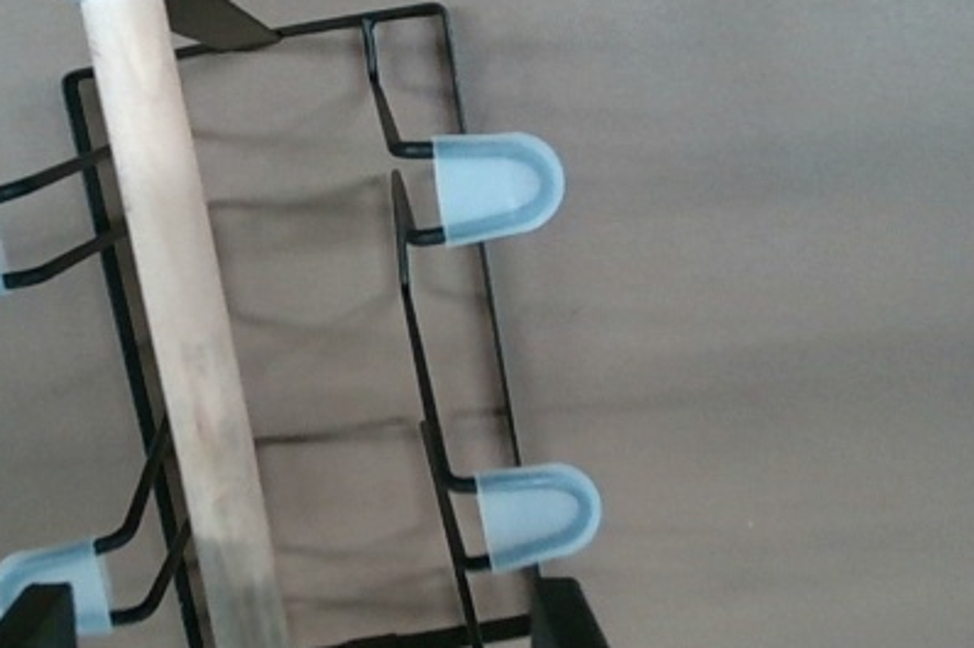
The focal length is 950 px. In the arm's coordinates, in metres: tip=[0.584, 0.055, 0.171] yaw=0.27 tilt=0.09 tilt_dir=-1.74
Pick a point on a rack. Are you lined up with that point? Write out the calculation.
Rack: at (409, 299)
Going straight down, the gripper lands at: (355, 344)
Offset right in the picture ~ 0.019 m
Offset up in the picture ~ 0.017 m
Picture right, in the arm's axes = (cos(yaw), sin(yaw)) = (cos(0.27), sin(0.27)) = (0.964, 0.267)
Picture up, in the arm's axes = (-sin(yaw), cos(yaw)) = (-0.267, 0.964)
Move = offset right * picture right + offset up * picture up = 0.019 * (0.964, 0.267) + 0.017 * (-0.267, 0.964) = (0.014, 0.021) m
New position = tip + move = (0.584, 0.055) + (0.014, 0.021) = (0.598, 0.076) m
Length of the move = sqrt(0.014**2 + 0.021**2) = 0.025 m
Lined up (within 0.02 m)? 0.025 >= 0.02, so no
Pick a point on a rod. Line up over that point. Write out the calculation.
Rod: at (199, 368)
Going straight down, the gripper lands at: (355, 344)
Offset right in the picture ~ -0.017 m
Offset up in the picture ~ 0.045 m, after correcting for the viewing angle (in raw pixels, the point is below the landing spot)
Picture right, in the arm's axes = (cos(yaw), sin(yaw)) = (cos(0.27), sin(0.27)) = (0.964, 0.267)
Picture up, in the arm's axes = (-sin(yaw), cos(yaw)) = (-0.267, 0.964)
Move = offset right * picture right + offset up * picture up = -0.017 * (0.964, 0.267) + 0.045 * (-0.267, 0.964) = (-0.028, 0.039) m
New position = tip + move = (0.584, 0.055) + (-0.028, 0.039) = (0.556, 0.094) m
Length of the move = sqrt((-0.028)**2 + 0.039**2) = 0.048 m
Lined up already (within 0.02 m)? 0.048 >= 0.02, so no
